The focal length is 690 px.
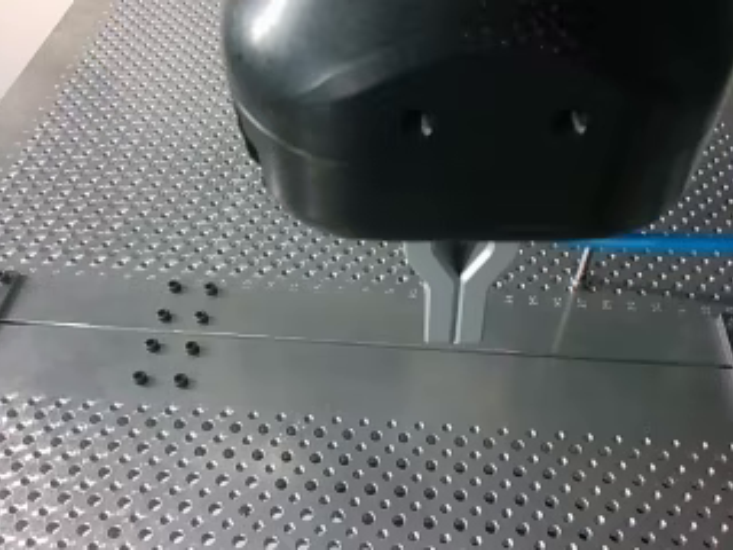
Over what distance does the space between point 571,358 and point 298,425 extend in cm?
21.4

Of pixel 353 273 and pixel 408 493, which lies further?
pixel 353 273

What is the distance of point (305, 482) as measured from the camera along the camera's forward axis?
468mm

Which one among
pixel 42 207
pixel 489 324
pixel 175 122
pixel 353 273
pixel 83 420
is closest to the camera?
pixel 83 420

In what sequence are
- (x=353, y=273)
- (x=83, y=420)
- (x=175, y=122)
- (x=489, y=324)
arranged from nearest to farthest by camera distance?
(x=83, y=420), (x=489, y=324), (x=353, y=273), (x=175, y=122)

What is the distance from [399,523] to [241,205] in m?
0.33

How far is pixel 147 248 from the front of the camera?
61.8 centimetres

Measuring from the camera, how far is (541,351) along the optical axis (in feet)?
1.75

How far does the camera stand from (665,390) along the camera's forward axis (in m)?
0.51

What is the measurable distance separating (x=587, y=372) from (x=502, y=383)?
2.61 inches

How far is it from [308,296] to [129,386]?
0.498 feet

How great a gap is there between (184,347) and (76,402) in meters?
0.08

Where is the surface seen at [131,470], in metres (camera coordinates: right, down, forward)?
(-0.159, 0.133, 0.478)

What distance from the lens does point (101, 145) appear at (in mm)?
715

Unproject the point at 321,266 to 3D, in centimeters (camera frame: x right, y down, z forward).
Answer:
(-3.8, -0.7, 60.0)

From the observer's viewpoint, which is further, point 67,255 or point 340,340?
point 67,255

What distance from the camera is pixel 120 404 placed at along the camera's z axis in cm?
51.3

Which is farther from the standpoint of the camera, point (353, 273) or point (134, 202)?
point (134, 202)

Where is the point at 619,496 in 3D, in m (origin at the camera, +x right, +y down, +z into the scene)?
(0.169, 0.148, 0.454)

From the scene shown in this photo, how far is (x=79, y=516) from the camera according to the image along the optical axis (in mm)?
457

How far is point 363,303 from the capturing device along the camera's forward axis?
0.57 metres

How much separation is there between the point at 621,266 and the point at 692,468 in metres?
0.19

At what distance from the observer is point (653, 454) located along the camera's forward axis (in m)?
0.47
